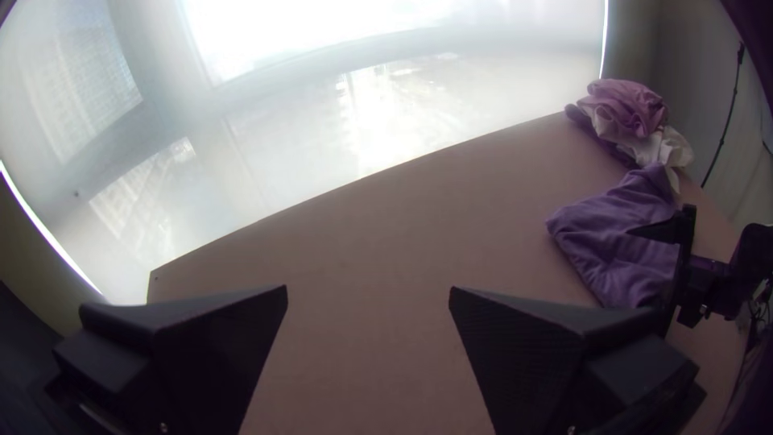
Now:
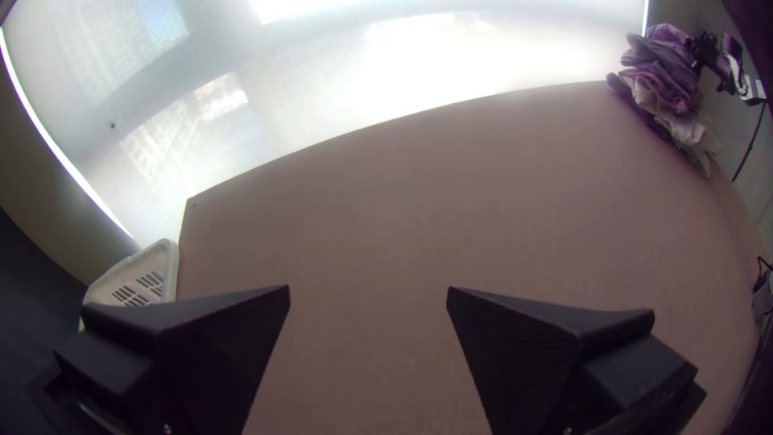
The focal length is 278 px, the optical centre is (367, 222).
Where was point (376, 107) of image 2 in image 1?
[330, 169]
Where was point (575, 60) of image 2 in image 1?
[536, 93]
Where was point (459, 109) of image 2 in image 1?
[412, 171]
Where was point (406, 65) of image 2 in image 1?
[358, 123]
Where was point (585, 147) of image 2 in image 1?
[548, 198]
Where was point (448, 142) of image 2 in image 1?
[400, 212]
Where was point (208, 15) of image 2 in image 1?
[157, 80]
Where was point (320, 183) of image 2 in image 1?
[272, 264]
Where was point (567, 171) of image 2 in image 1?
[527, 230]
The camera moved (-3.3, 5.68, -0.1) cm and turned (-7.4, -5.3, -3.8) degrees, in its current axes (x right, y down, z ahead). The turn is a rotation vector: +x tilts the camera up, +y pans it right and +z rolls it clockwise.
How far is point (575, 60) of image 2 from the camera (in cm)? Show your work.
Same point in image 1: (536, 93)
Lens distortion: too large to triangulate
Depth by eye ≈ 51.0 cm
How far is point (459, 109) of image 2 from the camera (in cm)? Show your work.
Same point in image 1: (412, 171)
Lens distortion: too large to triangulate
Depth by eye ≈ 42.8 cm
